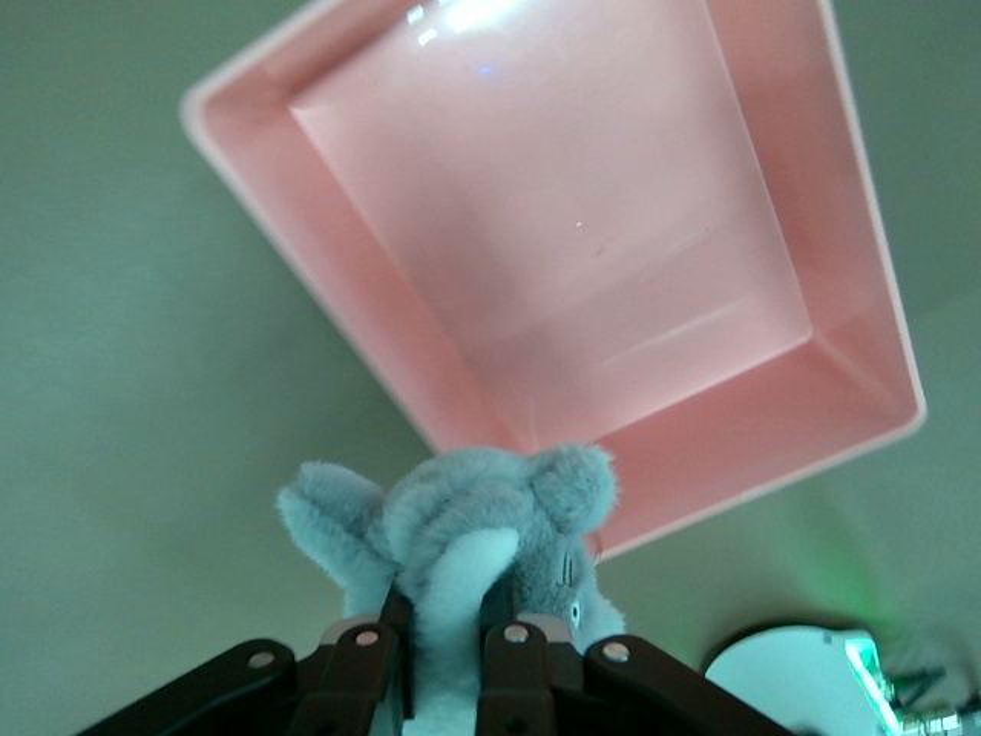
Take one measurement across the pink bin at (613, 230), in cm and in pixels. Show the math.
True span: about 25.5 cm
Edges: (326, 311), (869, 183)
Apparent span = sqrt((869 - 326)^2 + (311 - 183)^2) = 558 px
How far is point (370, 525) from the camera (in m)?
0.155
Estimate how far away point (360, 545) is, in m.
0.153
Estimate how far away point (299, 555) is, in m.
0.497
